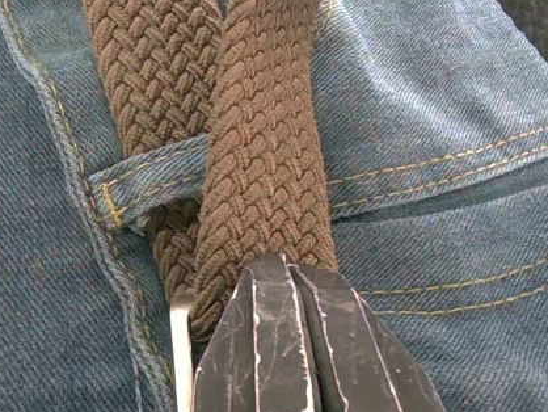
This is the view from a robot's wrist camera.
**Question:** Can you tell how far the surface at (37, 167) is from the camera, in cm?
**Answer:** 10.8 cm

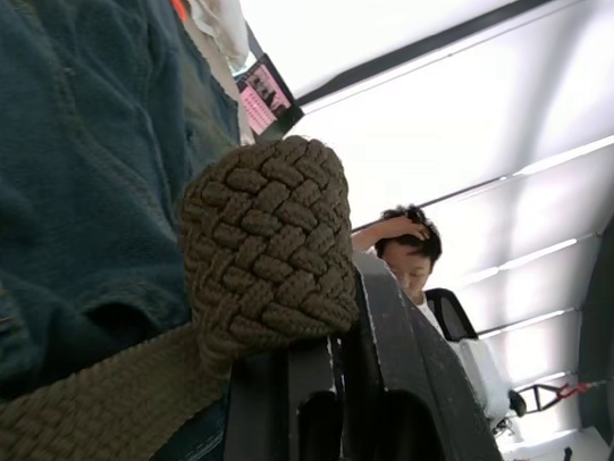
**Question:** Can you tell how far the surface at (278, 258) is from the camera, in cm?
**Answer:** 6.8 cm

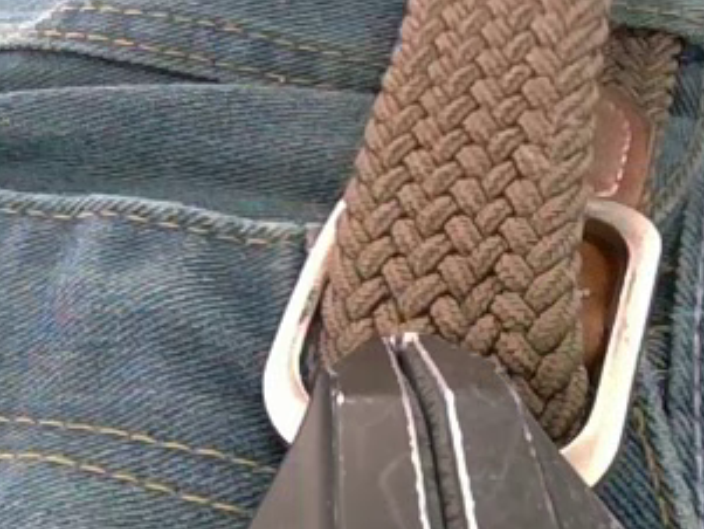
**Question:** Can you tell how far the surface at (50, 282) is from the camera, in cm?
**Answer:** 12.1 cm

